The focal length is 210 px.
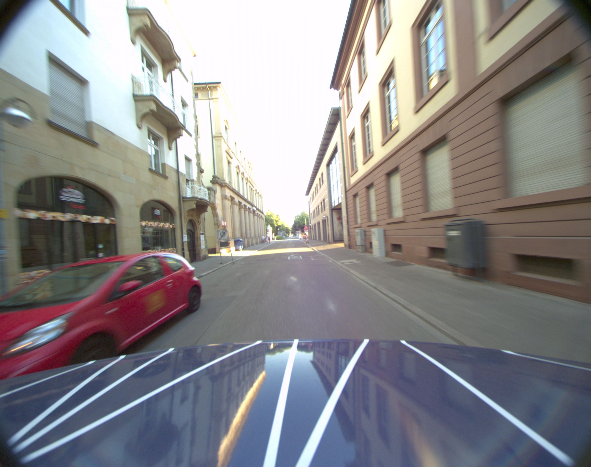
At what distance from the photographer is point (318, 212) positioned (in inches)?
1411

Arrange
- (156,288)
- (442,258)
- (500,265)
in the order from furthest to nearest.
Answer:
(442,258) > (500,265) > (156,288)

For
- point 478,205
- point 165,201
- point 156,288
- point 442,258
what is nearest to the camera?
point 156,288

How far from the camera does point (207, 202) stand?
14.8 metres

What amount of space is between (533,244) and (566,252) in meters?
0.56

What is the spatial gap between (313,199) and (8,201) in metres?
38.6

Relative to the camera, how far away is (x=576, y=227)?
3362 millimetres

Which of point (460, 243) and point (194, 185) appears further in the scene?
point (194, 185)

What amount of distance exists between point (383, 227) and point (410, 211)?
2.62 metres

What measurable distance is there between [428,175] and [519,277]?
4.05m

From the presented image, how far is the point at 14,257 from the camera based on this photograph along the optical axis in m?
4.98

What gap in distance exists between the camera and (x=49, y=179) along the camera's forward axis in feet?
19.1

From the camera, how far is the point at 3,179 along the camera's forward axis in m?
4.87

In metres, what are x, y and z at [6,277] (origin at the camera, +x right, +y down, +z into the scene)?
(-6.74, 0.97, 4.83)

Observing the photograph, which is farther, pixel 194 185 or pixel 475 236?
pixel 194 185

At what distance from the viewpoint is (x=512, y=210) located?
168 inches

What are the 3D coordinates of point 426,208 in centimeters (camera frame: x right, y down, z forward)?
(446, -94, 715)

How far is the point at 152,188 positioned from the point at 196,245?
18.2 ft

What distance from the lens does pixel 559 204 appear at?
3.51 metres

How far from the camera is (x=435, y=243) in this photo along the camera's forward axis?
6.69 metres

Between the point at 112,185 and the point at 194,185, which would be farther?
the point at 194,185

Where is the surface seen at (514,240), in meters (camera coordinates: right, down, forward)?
(4.53, 0.09, 4.31)

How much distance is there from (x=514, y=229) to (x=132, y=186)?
1259 cm
